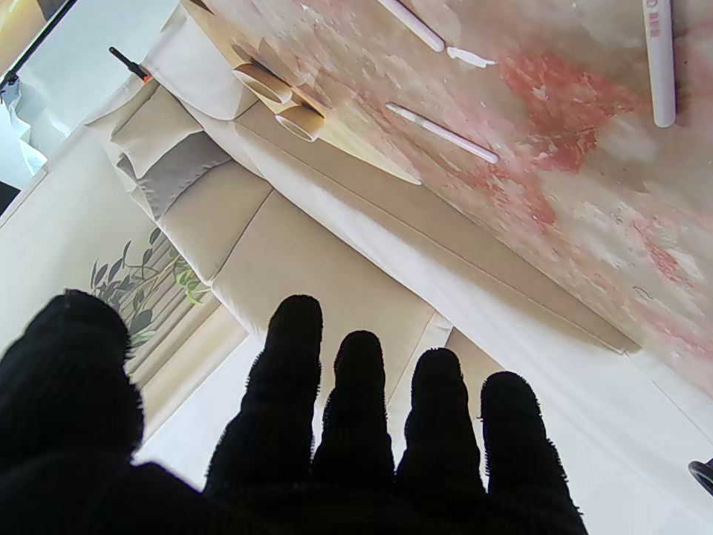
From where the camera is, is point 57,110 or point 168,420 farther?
point 57,110

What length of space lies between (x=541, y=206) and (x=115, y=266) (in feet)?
2.540

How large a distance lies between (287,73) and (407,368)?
54.0cm

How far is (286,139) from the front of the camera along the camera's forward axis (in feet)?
2.639

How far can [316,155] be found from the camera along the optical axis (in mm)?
754

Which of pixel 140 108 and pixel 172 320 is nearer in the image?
pixel 172 320

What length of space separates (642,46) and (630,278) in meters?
0.243

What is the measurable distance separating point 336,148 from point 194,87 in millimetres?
420

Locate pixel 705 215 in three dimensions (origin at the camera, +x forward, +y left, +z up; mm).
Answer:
(225, -185, 28)

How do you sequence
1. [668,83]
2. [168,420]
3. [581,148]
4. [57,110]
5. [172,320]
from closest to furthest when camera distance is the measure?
[668,83]
[581,148]
[168,420]
[172,320]
[57,110]

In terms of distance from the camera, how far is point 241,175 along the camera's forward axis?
0.789 m

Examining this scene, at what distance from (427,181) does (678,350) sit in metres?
0.357

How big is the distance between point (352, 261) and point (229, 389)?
278 millimetres

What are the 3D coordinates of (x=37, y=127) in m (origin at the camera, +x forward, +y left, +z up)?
(2.046, 1.695, 0.744)

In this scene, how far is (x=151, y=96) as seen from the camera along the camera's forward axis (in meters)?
0.978

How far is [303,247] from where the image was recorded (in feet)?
2.242

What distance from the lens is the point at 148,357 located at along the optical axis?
0.683m

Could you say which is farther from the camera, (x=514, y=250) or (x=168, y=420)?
(x=168, y=420)

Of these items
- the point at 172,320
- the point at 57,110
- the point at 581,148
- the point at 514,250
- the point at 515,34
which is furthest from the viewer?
the point at 57,110

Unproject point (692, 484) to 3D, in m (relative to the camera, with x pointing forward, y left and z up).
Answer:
(0.439, -0.352, -0.228)

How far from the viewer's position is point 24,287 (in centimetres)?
85.5

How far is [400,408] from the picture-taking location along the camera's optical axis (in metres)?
0.544

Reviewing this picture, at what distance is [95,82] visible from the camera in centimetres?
198.9
